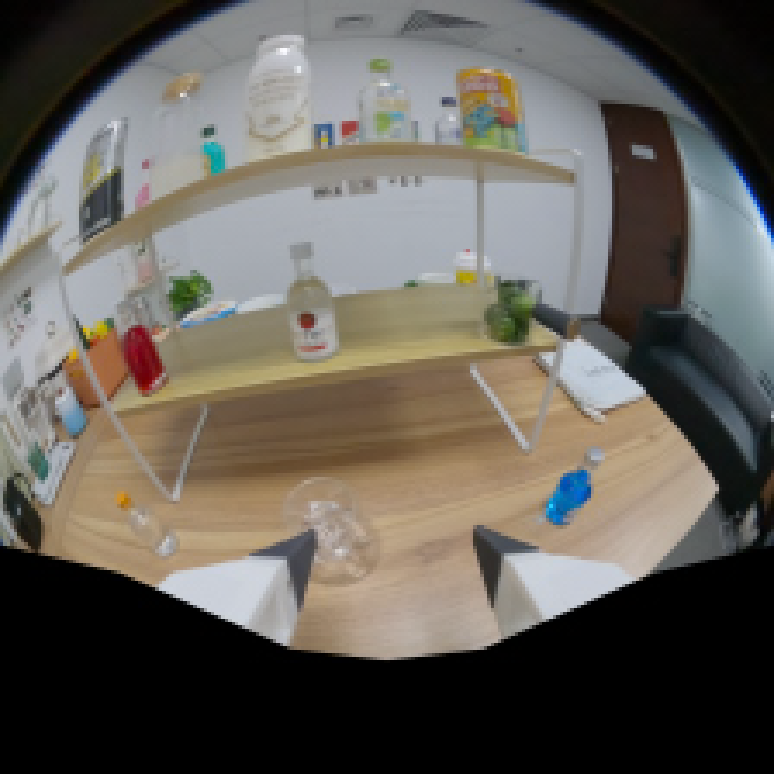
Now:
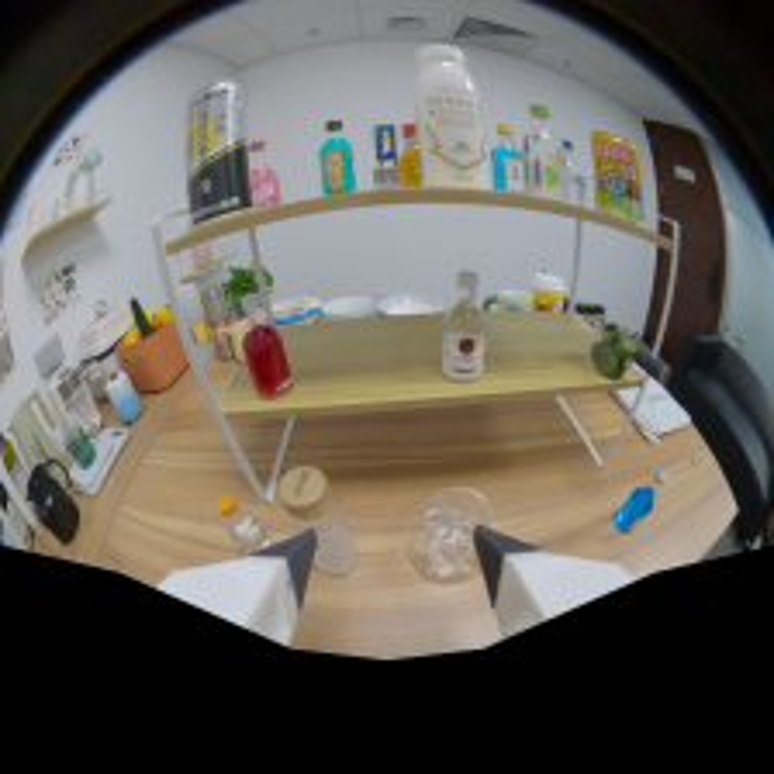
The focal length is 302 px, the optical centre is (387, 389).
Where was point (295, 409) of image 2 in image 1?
[167, 401]
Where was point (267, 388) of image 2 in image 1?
[145, 385]
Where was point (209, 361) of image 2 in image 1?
hidden
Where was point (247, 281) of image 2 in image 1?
[186, 290]
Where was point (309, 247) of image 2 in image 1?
[249, 251]
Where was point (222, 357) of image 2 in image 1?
hidden
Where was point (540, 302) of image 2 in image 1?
[463, 282]
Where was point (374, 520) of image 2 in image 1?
[264, 516]
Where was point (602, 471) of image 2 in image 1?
[529, 455]
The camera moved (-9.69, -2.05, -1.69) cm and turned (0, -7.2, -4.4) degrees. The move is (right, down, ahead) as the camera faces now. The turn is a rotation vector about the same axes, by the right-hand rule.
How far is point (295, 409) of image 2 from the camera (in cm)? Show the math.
Match in image 1: (167, 401)
Lens distortion: too large to triangulate
Estimated depth ~ 26.6 cm
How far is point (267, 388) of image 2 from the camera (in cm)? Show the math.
Match in image 1: (145, 385)
Lens distortion: too large to triangulate
Estimated depth ~ 27.0 cm
